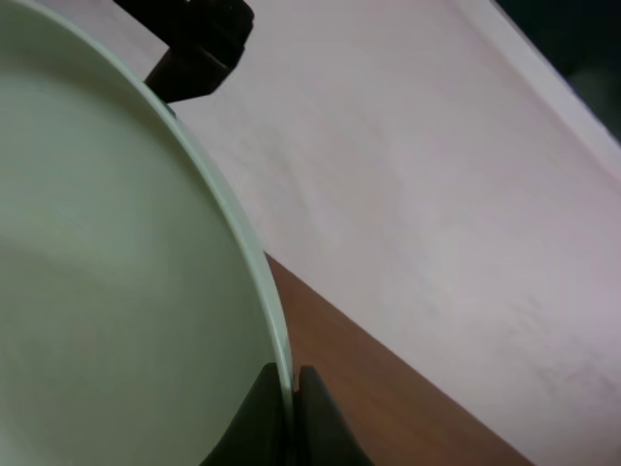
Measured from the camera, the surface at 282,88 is 46.9 centimeters away.
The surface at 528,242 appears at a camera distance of 52.9 centimeters.
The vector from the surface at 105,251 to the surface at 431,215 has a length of 46.5 centimeters.
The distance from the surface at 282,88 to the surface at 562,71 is 31.3 centimeters.
